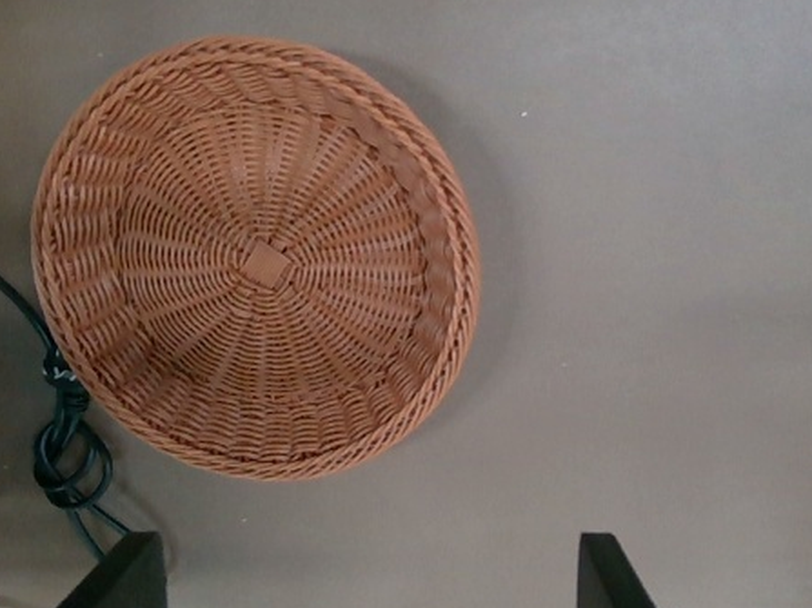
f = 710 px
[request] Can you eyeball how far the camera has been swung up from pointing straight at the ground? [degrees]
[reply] 17
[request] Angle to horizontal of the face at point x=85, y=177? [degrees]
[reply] 62
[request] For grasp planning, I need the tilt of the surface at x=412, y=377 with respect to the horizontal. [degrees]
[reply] 64
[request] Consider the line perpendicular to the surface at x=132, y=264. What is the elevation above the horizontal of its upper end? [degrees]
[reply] 85
